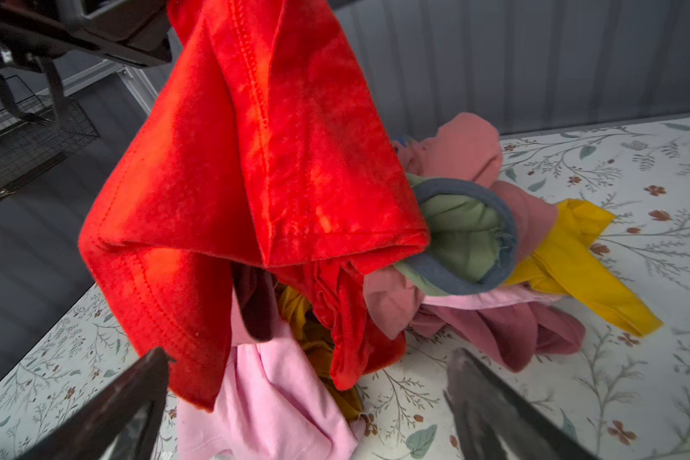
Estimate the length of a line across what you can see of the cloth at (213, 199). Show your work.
Real span ~ 14.8 cm
Edges: (82, 255), (383, 128)
Span in the image = sqrt((383 - 82)**2 + (255 - 128)**2) = 327 px
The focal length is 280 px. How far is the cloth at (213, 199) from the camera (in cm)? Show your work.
Distance from the camera = focal length * real span / span in the image = 280 * 14.8 / 327 = 12.7 cm
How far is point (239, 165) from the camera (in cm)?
13.3
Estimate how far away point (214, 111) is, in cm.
12.6
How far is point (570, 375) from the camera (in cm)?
24.7
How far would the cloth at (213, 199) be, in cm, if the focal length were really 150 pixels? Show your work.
Distance from the camera = focal length * real span / span in the image = 150 * 14.8 / 327 = 6.8 cm
